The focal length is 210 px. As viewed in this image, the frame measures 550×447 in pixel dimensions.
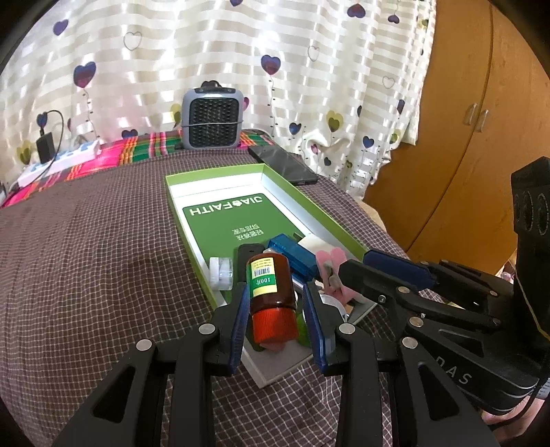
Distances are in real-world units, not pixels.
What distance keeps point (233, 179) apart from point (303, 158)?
0.476m

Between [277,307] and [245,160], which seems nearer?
[277,307]

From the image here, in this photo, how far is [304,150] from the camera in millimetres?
677

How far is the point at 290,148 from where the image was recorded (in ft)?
2.119

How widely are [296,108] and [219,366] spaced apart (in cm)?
65.5

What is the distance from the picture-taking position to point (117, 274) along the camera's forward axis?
0.156 m

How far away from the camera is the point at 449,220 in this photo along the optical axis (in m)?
0.609

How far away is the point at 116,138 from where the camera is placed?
1.259 ft

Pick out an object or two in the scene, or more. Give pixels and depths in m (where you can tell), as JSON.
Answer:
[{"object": "phone", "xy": [282, 165], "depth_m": 0.363}, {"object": "brown bottle", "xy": [270, 285], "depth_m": 0.121}, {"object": "table", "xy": [86, 248]}, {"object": "heater", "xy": [211, 118], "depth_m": 0.330}]

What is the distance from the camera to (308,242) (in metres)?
0.204

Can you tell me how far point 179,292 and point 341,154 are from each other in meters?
0.707

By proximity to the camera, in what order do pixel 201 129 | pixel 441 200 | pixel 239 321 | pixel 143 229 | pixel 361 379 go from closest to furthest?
pixel 361 379 → pixel 239 321 → pixel 143 229 → pixel 201 129 → pixel 441 200

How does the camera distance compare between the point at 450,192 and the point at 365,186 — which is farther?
the point at 365,186

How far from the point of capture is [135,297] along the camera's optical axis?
0.146 metres

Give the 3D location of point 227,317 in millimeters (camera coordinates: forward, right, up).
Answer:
(86, -20, -37)

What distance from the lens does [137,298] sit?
145 millimetres

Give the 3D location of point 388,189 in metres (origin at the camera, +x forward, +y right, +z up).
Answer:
(0.828, 0.506, 0.194)

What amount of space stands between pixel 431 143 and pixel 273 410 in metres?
0.912
